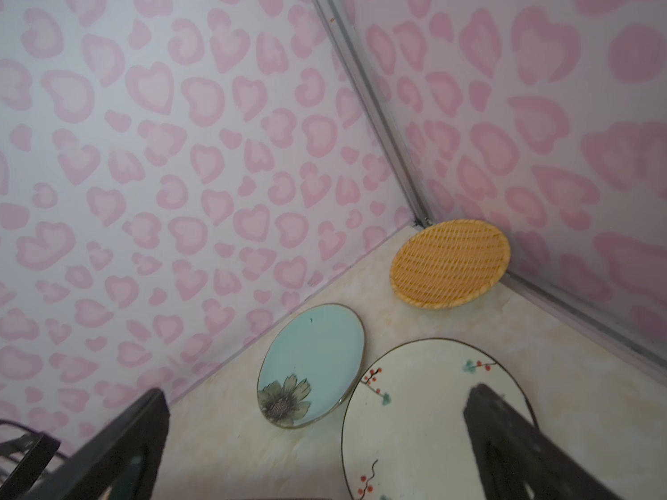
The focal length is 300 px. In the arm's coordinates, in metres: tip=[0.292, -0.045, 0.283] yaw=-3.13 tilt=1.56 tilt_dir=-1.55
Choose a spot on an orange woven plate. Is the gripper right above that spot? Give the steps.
Orange woven plate: at (449, 264)
Where the gripper would land: below the image
Gap right in the image ≈ 0.088 m
Gap up in the image ≈ 0.334 m
Image right, in the arm's axes = (cos(yaw), sin(yaw)) = (cos(-3.13), sin(-3.13)) = (-1.000, -0.012)
Image up, in the arm's axes = (-sin(yaw), cos(yaw)) = (0.012, -1.000)
Move = gap right × image right + gap up × image up = 0.088 × (-1.000, -0.012) + 0.334 × (0.012, -1.000) = (-0.084, -0.335) m
Goal = tip + move = (0.292, -0.045) + (-0.084, -0.335) = (0.208, -0.380) m
Length of the move = √((-0.084)² + (-0.335)²) = 0.345 m
Lined up (within 0.02 m)? 0.345 ≥ 0.02, so no
